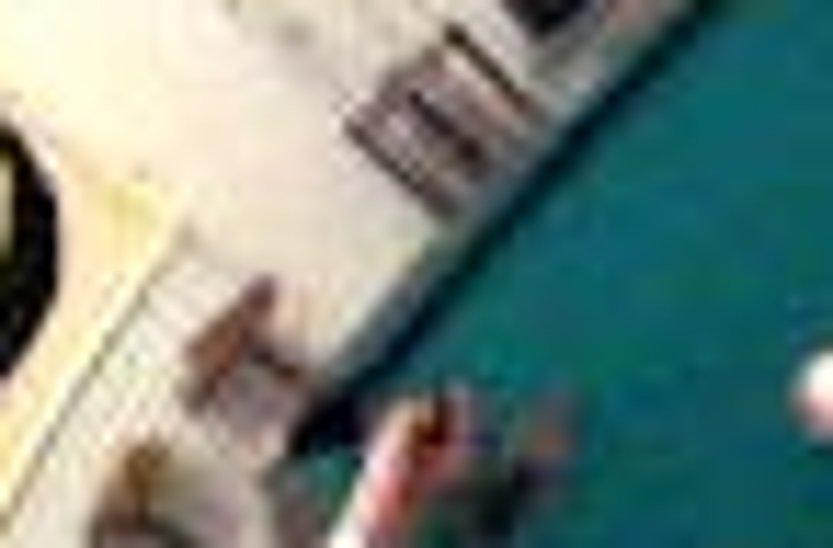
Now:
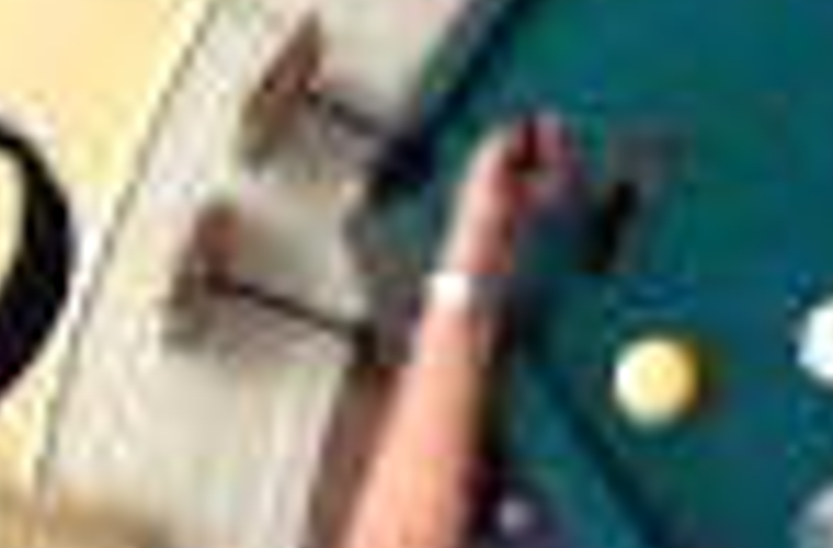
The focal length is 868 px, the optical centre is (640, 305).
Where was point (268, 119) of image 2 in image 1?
[211, 366]
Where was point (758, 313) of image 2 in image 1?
out of view
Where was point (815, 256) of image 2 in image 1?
[702, 526]
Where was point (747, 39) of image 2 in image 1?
[657, 320]
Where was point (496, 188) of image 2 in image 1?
[402, 456]
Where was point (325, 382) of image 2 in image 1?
out of view
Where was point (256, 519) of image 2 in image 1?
out of view
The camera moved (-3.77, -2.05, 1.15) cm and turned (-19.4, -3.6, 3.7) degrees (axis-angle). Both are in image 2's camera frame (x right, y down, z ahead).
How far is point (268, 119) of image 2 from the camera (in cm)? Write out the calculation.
Match in image 1: (211, 366)
Lens distortion: too large to triangulate
Depth ≈ 268.3 cm
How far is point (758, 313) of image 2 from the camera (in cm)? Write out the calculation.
Match in image 1: out of view, so can't triangulate
Depth ≈ 63.1 cm
